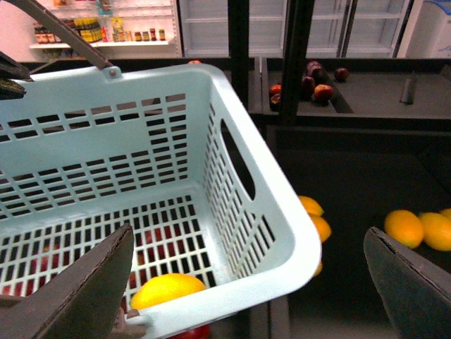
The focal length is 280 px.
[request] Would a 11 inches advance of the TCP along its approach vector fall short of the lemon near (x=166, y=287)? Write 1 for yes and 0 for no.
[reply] 0
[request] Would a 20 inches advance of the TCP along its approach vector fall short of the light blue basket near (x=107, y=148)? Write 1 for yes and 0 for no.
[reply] 0
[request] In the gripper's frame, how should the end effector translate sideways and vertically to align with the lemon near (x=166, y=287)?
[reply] The alignment correction needed for the lemon near (x=166, y=287) in the gripper's own frame is 0.068 meters left and 0.172 meters down.
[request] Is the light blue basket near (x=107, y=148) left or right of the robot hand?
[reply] Going by the photo, left.
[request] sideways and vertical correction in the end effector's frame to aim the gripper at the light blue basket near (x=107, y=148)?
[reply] The gripper should go 0.158 meters left and 0.081 meters down.
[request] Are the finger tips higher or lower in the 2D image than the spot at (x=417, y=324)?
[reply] The finger tips are higher in the 2D image.
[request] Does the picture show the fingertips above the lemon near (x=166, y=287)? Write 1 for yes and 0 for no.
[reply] 1.
